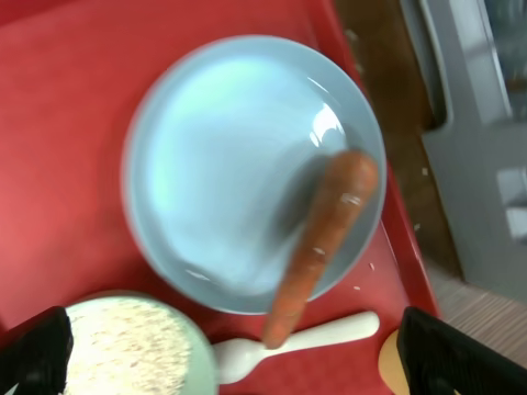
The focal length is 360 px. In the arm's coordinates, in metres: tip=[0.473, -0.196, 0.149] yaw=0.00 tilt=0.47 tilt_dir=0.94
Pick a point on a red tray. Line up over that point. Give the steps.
Red tray: at (21, 76)
Going straight down, the gripper lands at: (171, 232)
Offset right in the picture: about -0.086 m
Offset up in the picture: about 0.095 m
Picture right, in the arm's axes = (cos(yaw), sin(yaw)) = (cos(0.00), sin(0.00)) = (1.000, 0.000)
Picture up, in the arm's axes = (-sin(yaw), cos(yaw)) = (0.000, 1.000)
Move = offset right * picture right + offset up * picture up = -0.086 * (1.000, 0.000) + 0.095 * (0.000, 1.000) = (-0.086, 0.095) m
New position = tip + move = (0.473, -0.196) + (-0.086, 0.095) = (0.387, -0.101) m
Distance to move = sqrt((-0.086)^2 + 0.095^2) = 0.128 m
Lined up already (within 0.02 m)? 0.128 >= 0.02, so no
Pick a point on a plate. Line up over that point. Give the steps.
Plate: at (255, 109)
Going straight down, the gripper lands at: (171, 232)
Offset right in the picture: about 0.057 m
Offset up in the picture: about 0.084 m
Picture right, in the arm's axes = (cos(yaw), sin(yaw)) = (cos(0.00), sin(0.00)) = (1.000, 0.000)
Picture up, in the arm's axes = (-sin(yaw), cos(yaw)) = (0.000, 1.000)
Move = offset right * picture right + offset up * picture up = 0.057 * (1.000, 0.000) + 0.084 * (0.000, 1.000) = (0.057, 0.084) m
New position = tip + move = (0.473, -0.196) + (0.057, 0.084) = (0.530, -0.112) m
Distance to move = sqrt(0.057^2 + 0.084^2) = 0.102 m
Lined up already (within 0.02 m)? 0.102 >= 0.02, so no
